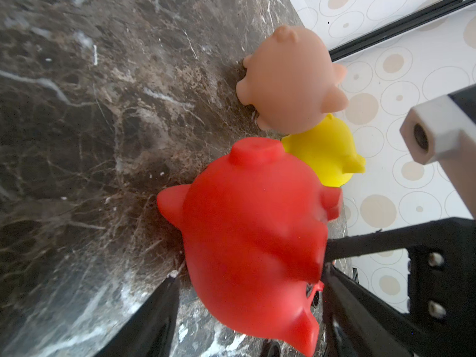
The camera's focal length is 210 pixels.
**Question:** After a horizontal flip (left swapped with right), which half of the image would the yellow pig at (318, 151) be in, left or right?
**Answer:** left

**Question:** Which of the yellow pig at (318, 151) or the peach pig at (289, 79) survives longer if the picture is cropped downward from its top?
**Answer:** the yellow pig

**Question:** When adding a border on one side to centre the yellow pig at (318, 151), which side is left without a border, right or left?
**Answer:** left

